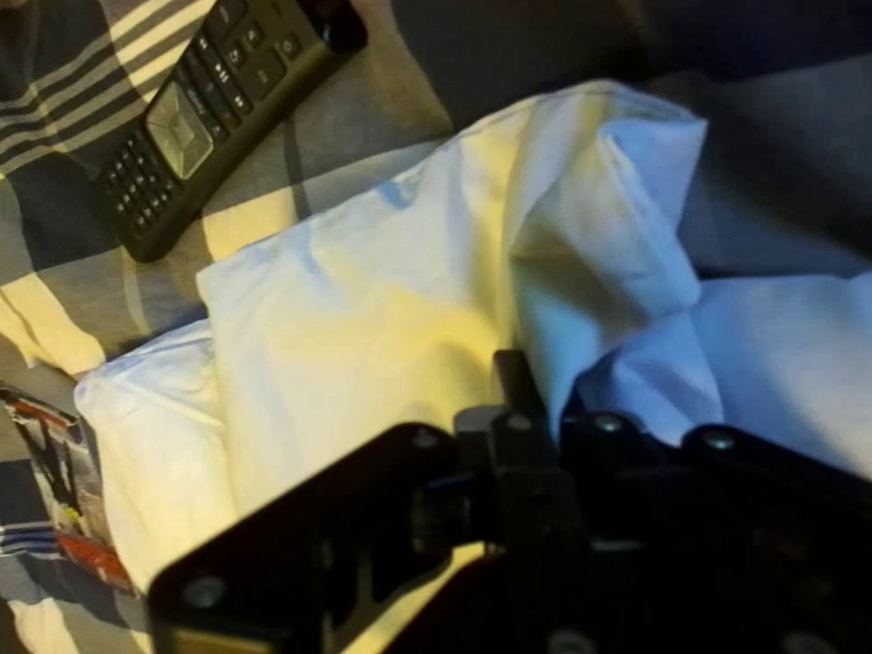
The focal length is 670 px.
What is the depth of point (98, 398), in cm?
38.0
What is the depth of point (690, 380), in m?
0.161
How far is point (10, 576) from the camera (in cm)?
66.3
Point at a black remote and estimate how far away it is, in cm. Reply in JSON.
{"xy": [270, 46], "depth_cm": 25.6}
